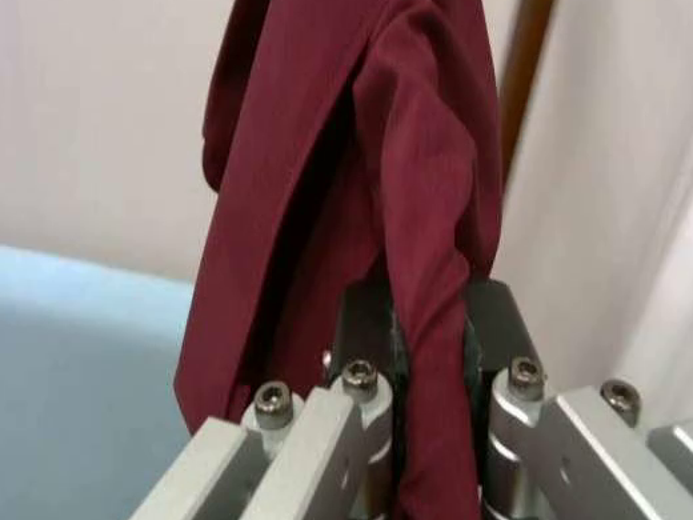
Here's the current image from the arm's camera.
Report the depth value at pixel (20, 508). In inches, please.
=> 31.0 inches or so.
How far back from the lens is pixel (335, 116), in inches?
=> It's about 5.4 inches away.
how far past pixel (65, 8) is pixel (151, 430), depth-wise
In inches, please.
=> My estimate is 3.9 inches.
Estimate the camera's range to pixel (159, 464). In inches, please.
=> Somewhere near 28.7 inches.
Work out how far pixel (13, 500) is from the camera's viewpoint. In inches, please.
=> It's about 30.9 inches away.
